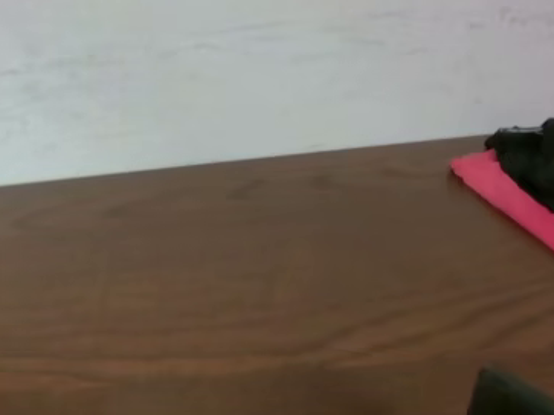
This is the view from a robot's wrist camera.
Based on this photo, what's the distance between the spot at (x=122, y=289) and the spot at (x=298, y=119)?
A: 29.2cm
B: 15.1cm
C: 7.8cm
A: 29.2cm
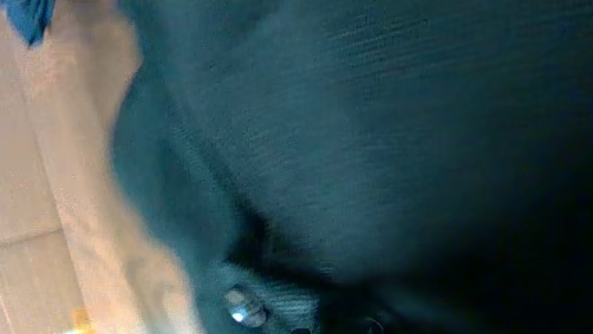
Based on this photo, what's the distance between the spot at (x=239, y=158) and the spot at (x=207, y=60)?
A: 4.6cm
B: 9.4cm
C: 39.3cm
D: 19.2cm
A: 4.6cm
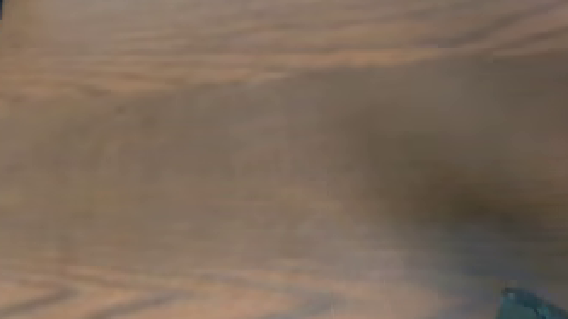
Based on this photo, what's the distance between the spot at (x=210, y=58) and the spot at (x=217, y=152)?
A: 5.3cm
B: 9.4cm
B: 9.4cm
